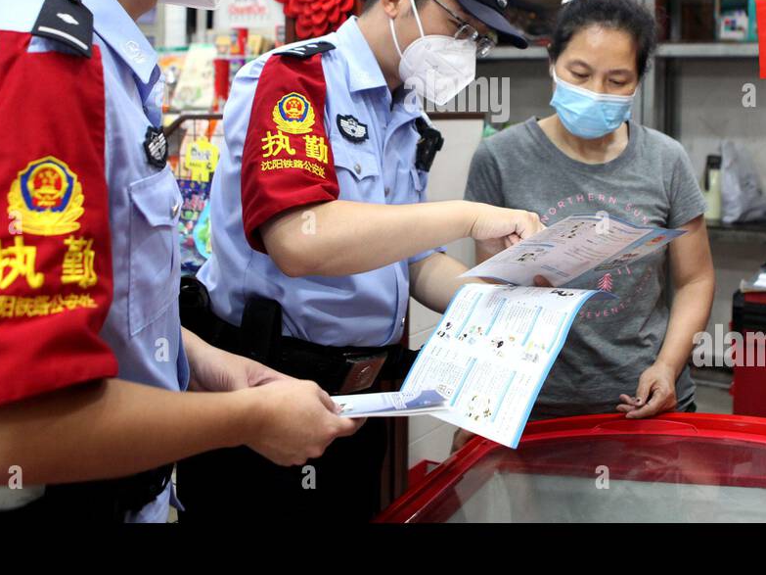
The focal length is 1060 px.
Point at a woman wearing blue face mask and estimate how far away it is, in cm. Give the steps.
Pixel: (622, 187)
Edge pixels: (576, 0), (642, 416)
Apparent size = √((642 − 576)² + (416 − 0)²) = 421 px
True size ≈ 69.8 cm
Distance = focal length × true size ÷ apparent size = 1060 × 69.8 ÷ 421 = 175.7 cm
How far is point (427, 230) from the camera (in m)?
1.32
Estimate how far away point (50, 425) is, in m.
0.83
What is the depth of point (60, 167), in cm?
85.1
